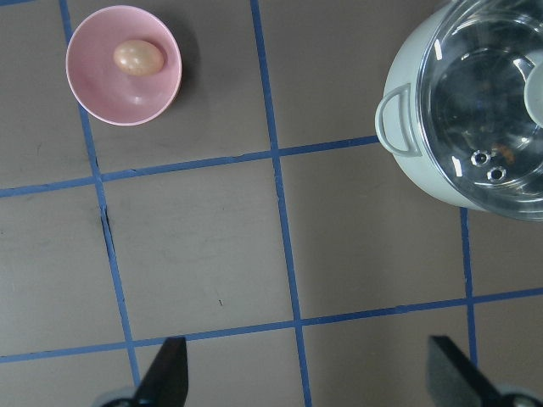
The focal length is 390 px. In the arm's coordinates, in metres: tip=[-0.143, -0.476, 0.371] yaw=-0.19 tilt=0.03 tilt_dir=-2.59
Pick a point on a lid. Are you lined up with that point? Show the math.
Lid: at (484, 139)
Going straight down, the gripper lands at: (288, 213)
Offset right in the image ≈ 0.230 m
Offset up in the image ≈ 0.094 m
Image right, in the arm's axes = (cos(yaw), sin(yaw)) = (cos(-0.19), sin(-0.19)) = (0.982, -0.189)
Image up, in the arm's axes = (-sin(yaw), cos(yaw)) = (0.189, 0.982)
Move = offset right × image right + offset up × image up = 0.230 × (0.982, -0.189) + 0.094 × (0.189, 0.982) = (0.244, 0.049) m
New position = tip + move = (-0.143, -0.476) + (0.244, 0.049) = (0.101, -0.427) m
Length of the move = √(0.244² + 0.049²) = 0.249 m
Lined up (within 0.02 m)? 0.249 ≥ 0.02, so no
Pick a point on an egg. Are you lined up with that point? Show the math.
Egg: at (137, 57)
Going straight down, the gripper lands at: (288, 213)
Offset right in the image ≈ -0.181 m
Offset up in the image ≈ 0.195 m
Image right, in the arm's axes = (cos(yaw), sin(yaw)) = (cos(-0.19), sin(-0.19)) = (0.982, -0.189)
Image up, in the arm's axes = (-sin(yaw), cos(yaw)) = (0.189, 0.982)
Move = offset right × image right + offset up × image up = -0.181 × (0.982, -0.189) + 0.195 × (0.189, 0.982) = (-0.141, 0.226) m
New position = tip + move = (-0.143, -0.476) + (-0.141, 0.226) = (-0.284, -0.250) m
Length of the move = √((-0.141)² + 0.226²) = 0.266 m
Lined up (within 0.02 m)? 0.266 ≥ 0.02, so no
